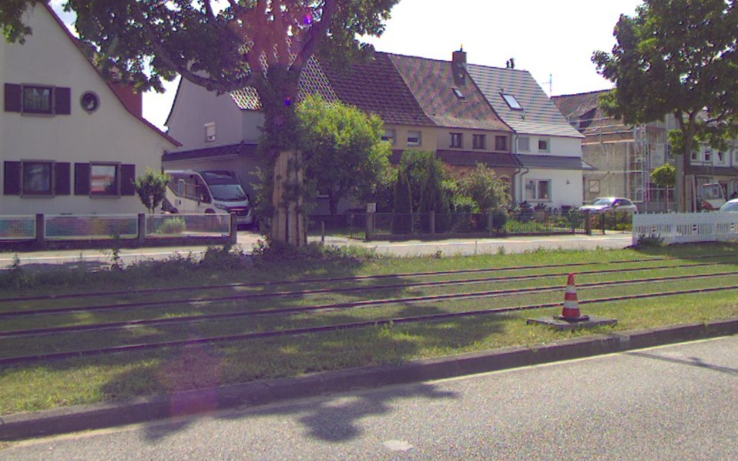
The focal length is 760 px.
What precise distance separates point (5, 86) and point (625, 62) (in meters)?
21.9

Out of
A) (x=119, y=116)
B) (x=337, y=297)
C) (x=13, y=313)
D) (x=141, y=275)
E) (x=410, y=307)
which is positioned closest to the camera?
(x=13, y=313)

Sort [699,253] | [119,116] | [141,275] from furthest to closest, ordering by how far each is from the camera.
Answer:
[119,116] → [699,253] → [141,275]

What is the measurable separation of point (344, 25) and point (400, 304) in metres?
9.97

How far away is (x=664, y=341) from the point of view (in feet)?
28.5

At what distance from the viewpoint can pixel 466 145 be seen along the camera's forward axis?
46624 mm

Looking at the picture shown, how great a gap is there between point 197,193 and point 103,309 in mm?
24908

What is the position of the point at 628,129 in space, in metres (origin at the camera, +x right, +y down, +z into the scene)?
(17.30, -6.61, 53.83)

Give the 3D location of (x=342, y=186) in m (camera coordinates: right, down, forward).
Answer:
(-1.30, -1.97, 35.16)

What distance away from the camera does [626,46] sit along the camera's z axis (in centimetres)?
2729

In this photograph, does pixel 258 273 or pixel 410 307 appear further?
pixel 258 273

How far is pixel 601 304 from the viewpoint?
11.0 meters

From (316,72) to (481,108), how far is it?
485 inches

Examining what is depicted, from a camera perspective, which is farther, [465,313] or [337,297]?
[337,297]

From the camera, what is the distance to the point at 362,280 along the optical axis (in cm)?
1320

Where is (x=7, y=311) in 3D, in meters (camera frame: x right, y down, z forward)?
(-4.72, 1.03, 9.45)

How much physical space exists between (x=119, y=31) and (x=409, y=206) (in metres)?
16.3

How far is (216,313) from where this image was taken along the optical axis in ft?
31.4

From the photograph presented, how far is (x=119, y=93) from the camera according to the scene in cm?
2854

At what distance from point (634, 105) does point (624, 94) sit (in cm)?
149

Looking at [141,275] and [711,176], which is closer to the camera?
[141,275]

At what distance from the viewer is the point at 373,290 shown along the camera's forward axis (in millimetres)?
12356

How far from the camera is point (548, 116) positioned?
52.6m
